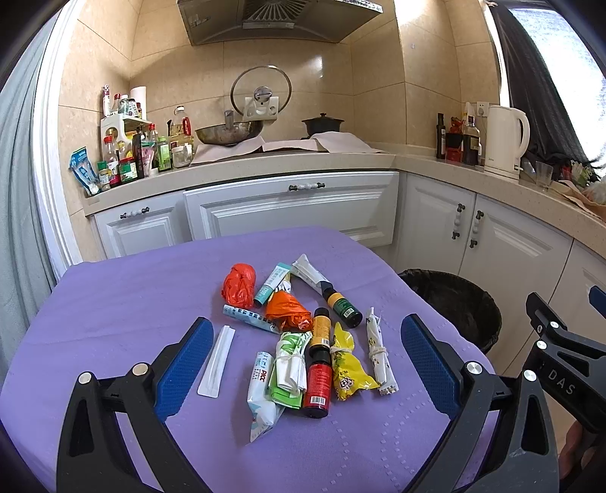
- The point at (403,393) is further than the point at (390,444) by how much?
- The point at (403,393) is more remote from the camera than the point at (390,444) by 46 millimeters.
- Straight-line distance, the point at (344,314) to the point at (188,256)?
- Measured point to point, the point at (344,314) and the point at (188,256) are 358 millimeters apart.
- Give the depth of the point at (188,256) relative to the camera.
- The estimated depth of the point at (188,256) from the camera is 456 millimeters.
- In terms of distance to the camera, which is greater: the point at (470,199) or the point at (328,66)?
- Between the point at (470,199) and the point at (328,66), the greater distance from the camera belongs to the point at (328,66).
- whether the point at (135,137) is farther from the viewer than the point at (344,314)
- yes
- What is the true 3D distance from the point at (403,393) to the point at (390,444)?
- A straight line from the point at (403,393) to the point at (390,444) would be 58 millimeters long.
